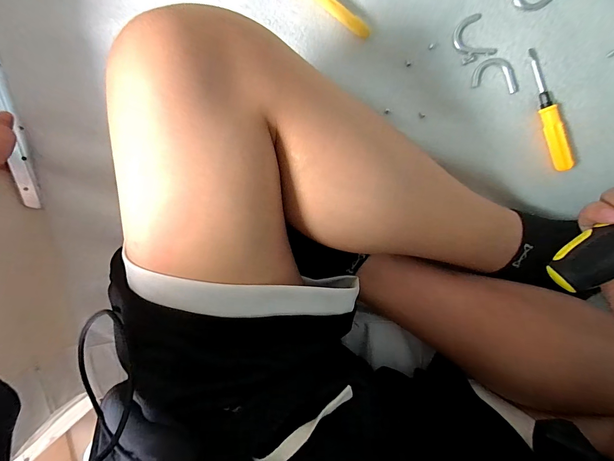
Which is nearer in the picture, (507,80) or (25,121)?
(507,80)

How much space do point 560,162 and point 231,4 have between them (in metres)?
0.395

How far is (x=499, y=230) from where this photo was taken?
28.9 cm

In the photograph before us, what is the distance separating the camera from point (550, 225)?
33.8 centimetres

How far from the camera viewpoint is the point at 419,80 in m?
0.332

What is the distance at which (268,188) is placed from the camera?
217 millimetres

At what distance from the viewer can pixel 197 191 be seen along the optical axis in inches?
7.72

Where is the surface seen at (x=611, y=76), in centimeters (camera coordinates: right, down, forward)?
(31.1, -15.7, 31.1)

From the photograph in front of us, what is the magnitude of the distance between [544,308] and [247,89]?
0.290m

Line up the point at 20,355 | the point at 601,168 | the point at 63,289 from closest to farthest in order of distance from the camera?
the point at 601,168
the point at 20,355
the point at 63,289

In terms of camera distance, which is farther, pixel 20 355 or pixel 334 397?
pixel 20 355

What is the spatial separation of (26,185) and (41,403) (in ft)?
0.908

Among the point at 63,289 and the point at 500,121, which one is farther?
the point at 63,289

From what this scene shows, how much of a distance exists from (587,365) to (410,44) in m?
0.333

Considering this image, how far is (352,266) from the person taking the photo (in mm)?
319

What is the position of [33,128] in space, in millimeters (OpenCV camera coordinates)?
(-352, -131, 392)

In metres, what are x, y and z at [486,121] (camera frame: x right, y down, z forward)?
(0.198, -0.120, 0.336)

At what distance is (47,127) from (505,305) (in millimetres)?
569

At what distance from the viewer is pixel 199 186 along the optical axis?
0.195 metres

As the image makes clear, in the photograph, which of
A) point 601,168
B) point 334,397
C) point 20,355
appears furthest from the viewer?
point 20,355

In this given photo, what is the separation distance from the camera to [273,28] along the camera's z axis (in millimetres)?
338

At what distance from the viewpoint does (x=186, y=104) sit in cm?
17.6

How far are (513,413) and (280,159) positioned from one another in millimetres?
312
